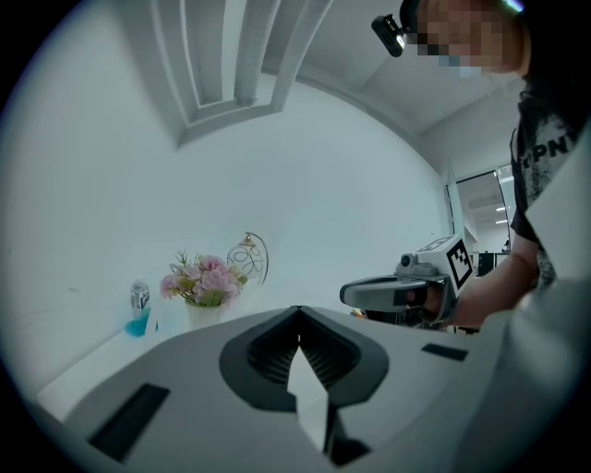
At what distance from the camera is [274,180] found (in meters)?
0.675

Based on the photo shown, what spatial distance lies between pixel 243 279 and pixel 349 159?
98.9 centimetres

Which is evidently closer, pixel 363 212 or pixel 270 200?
pixel 270 200

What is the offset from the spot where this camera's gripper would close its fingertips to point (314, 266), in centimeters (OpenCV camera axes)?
(8.4, 9.6, 59.1)

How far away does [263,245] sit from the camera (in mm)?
598

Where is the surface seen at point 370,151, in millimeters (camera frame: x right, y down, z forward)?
(603, -695, 950)

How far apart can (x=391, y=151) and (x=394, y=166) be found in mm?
185

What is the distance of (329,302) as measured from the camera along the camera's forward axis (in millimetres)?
711

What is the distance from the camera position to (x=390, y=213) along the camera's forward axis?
93.7 centimetres

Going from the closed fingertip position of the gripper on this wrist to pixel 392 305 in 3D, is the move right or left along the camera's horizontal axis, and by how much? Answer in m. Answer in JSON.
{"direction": "right", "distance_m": 0.109}

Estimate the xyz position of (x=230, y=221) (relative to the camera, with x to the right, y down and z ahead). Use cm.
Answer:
(-29.6, -7.3, 59.0)

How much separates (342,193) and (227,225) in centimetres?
66.0

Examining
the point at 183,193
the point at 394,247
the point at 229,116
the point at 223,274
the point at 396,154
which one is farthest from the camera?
the point at 396,154

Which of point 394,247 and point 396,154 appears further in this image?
point 396,154

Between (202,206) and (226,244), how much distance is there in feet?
0.686

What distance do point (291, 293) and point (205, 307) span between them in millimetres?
504

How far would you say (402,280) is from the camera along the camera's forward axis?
168 millimetres

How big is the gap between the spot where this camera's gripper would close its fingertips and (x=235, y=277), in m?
0.162

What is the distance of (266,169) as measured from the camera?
2.189 feet

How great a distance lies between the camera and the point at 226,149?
61.2 centimetres

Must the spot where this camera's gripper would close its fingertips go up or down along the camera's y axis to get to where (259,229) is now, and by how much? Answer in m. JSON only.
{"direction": "up", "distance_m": 0.090}

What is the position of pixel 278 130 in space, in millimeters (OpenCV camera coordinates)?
(-108, -640, 713)

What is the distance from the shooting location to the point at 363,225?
833 mm

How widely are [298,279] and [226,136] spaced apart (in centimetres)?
85.7

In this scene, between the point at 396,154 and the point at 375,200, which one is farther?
the point at 396,154

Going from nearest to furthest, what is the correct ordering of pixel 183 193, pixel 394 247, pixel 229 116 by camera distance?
pixel 183 193
pixel 229 116
pixel 394 247

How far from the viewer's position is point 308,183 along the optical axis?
2.413 feet
